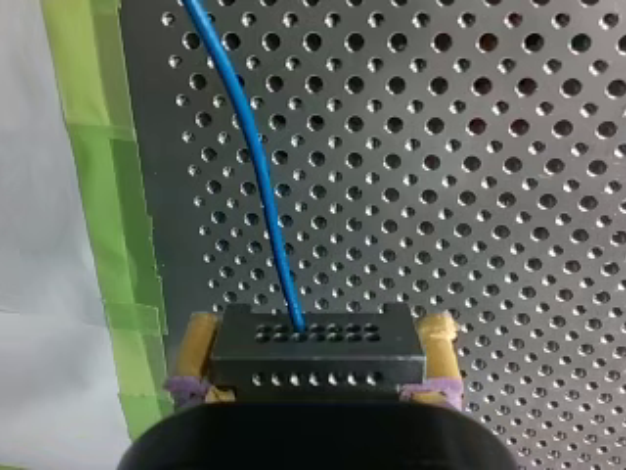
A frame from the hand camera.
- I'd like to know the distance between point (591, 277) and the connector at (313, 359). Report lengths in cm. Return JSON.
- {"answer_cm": 26.7}
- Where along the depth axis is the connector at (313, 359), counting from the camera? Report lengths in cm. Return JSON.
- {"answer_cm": 11.0}
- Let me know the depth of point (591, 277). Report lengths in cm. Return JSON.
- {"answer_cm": 32.8}
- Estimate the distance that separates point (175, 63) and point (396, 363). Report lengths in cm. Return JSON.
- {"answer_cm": 23.6}
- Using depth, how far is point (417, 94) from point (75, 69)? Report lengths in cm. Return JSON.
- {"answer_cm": 17.6}
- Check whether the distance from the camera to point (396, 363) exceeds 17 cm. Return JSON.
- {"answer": false}
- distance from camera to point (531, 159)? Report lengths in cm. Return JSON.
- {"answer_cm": 29.6}
